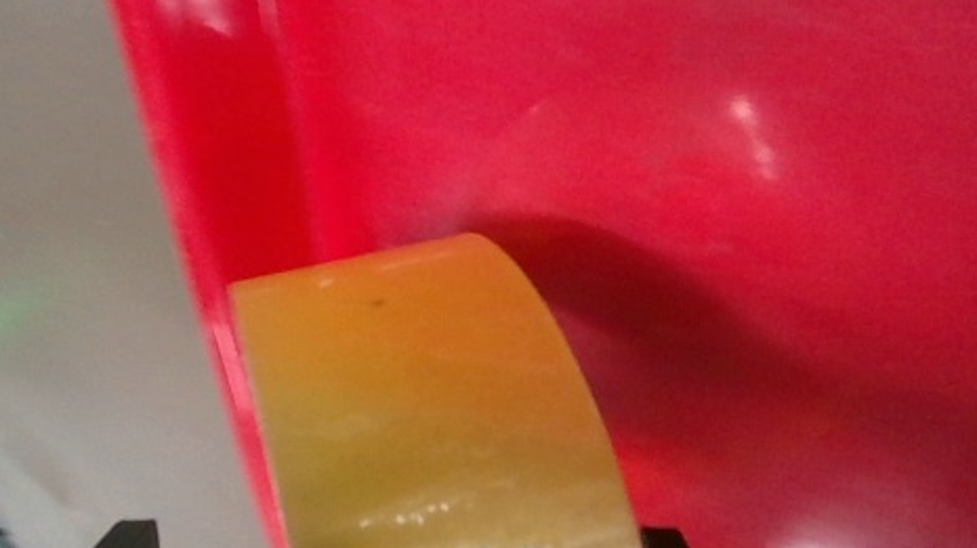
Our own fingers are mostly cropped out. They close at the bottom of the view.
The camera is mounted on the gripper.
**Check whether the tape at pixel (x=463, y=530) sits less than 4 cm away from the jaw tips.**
no

